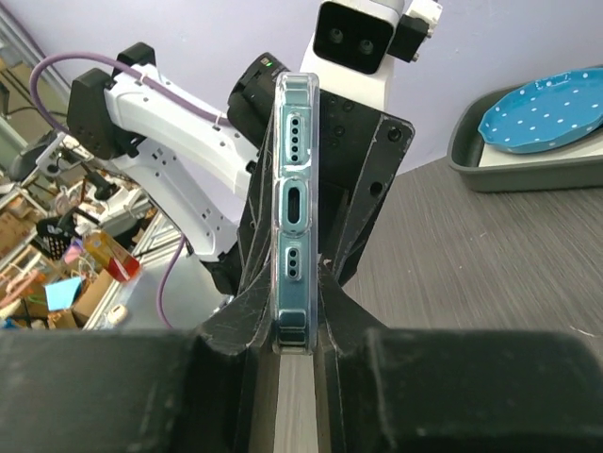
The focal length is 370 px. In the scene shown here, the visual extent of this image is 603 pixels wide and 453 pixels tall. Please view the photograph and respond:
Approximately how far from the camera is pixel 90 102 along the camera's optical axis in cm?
38.9

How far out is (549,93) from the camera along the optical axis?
61.8 cm

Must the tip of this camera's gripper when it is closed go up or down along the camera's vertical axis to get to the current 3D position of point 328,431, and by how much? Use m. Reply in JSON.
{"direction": "down", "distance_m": 0.019}

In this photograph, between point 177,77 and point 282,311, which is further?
point 177,77

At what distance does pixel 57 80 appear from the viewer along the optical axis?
0.728m

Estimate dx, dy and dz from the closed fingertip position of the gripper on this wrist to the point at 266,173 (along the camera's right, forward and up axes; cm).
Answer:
(-1.7, 5.3, 4.7)

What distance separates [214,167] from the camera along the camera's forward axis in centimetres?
38.1

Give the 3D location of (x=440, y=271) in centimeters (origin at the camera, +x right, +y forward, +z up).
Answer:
(19.5, 52.3, -6.4)

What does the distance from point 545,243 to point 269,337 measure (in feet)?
1.662

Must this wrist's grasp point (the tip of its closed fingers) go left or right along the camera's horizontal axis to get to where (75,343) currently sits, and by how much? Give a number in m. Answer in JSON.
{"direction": "left", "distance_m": 0.018}

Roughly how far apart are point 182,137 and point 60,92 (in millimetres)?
541

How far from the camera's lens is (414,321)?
1.584 feet

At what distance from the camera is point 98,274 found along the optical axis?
9.016ft

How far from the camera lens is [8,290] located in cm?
269.0

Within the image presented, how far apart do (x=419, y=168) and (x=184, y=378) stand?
75.1 cm

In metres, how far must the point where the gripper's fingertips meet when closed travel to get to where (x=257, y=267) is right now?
0.043

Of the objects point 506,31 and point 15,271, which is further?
point 15,271

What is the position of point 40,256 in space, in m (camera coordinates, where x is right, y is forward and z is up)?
(-2.098, 2.913, -0.240)

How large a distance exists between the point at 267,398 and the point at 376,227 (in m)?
0.597

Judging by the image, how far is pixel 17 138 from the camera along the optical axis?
3.514 meters

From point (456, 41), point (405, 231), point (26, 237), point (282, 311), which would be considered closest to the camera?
point (282, 311)

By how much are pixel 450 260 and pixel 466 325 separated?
111 mm

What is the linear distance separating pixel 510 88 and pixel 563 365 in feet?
2.576

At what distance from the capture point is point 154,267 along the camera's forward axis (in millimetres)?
972

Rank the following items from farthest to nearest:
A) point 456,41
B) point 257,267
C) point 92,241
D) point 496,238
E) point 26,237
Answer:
1. point 26,237
2. point 92,241
3. point 456,41
4. point 496,238
5. point 257,267

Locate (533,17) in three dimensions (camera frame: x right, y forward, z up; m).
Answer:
(0.402, 0.636, 0.363)

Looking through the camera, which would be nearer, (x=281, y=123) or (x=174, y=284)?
(x=281, y=123)
